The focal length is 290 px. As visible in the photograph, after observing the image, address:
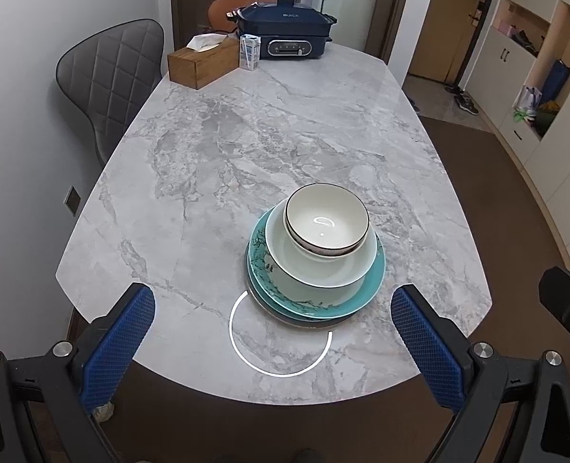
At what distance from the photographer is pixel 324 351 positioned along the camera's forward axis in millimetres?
404

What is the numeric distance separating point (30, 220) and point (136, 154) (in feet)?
1.970

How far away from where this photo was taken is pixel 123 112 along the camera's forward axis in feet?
3.014

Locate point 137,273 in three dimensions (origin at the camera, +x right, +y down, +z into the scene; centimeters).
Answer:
(-23.4, 7.0, 43.2)

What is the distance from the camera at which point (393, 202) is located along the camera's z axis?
58.6cm

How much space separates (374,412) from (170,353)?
1.124 metres

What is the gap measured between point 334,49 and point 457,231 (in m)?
0.922

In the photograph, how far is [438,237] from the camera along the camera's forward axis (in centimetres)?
54.8

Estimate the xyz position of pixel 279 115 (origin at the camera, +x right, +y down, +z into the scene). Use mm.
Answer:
(-12, -290, 709)

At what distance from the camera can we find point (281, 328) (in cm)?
41.7

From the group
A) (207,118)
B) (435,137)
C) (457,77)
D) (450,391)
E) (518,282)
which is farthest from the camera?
(457,77)

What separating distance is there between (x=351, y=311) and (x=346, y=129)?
0.490m

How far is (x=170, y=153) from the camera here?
58.9cm

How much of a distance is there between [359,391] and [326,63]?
1017 mm

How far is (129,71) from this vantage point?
87.5cm

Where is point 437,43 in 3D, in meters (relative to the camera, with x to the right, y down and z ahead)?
(1.982, -2.327, 2.852)

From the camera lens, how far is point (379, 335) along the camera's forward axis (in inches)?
16.68

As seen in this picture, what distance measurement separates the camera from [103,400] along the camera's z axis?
0.070 m

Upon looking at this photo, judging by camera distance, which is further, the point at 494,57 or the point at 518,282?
the point at 494,57

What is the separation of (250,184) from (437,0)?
365.9 centimetres

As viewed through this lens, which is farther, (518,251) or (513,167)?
(513,167)

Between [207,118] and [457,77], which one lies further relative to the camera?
[457,77]

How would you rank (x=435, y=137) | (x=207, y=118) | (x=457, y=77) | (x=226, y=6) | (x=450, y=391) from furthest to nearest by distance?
(x=457, y=77) > (x=435, y=137) > (x=226, y=6) > (x=207, y=118) > (x=450, y=391)
